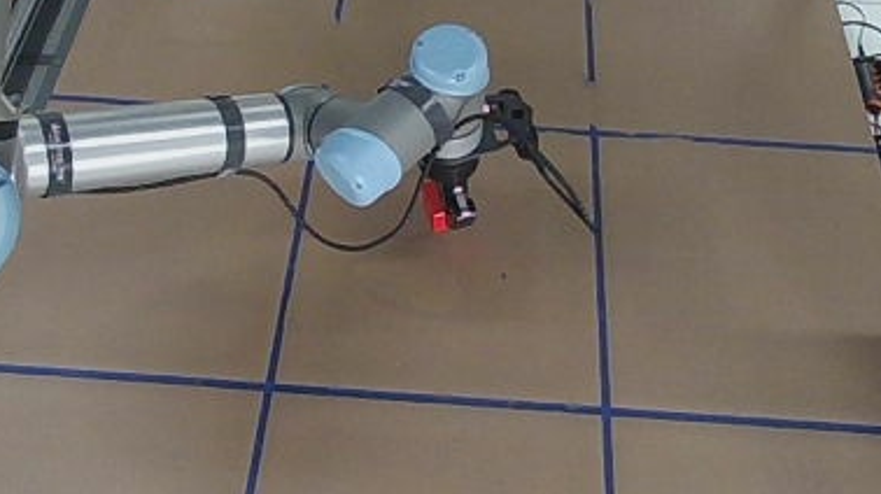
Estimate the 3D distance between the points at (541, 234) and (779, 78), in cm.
46.3
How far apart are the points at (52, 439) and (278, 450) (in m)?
0.262
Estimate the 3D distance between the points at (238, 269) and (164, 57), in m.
0.395
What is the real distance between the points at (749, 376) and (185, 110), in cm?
72.1
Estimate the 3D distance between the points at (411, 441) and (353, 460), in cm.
6.9
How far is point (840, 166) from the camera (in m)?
1.203
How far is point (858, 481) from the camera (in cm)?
96.1
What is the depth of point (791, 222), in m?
1.153
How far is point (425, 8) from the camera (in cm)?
138.1
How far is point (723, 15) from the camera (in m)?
1.372
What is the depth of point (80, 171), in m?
0.763
